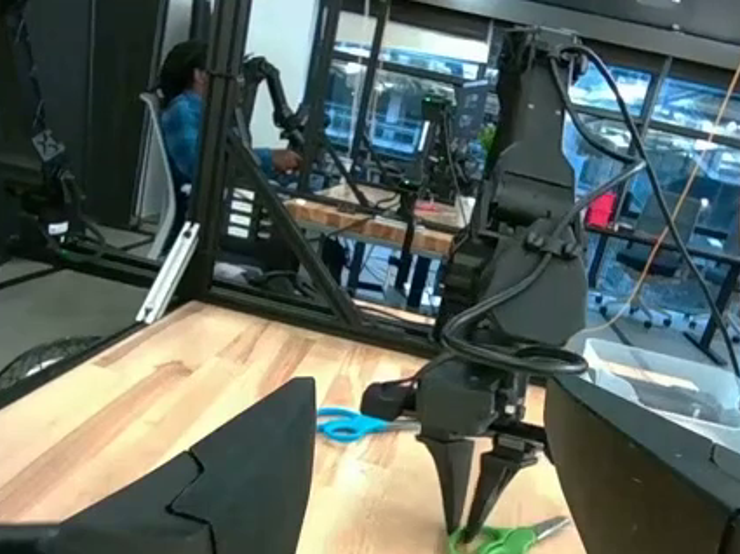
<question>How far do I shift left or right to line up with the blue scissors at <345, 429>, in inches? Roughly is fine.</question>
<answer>left 2 in</answer>
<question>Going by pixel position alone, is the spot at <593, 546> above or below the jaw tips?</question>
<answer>below</answer>
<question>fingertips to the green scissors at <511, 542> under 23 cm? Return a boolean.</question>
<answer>false</answer>
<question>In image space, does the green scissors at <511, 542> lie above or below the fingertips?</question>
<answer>below</answer>
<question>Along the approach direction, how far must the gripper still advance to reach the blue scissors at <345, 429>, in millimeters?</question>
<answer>367 mm</answer>
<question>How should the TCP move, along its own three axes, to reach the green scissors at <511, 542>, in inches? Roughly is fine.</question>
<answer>right 3 in; down 10 in; forward 10 in</answer>
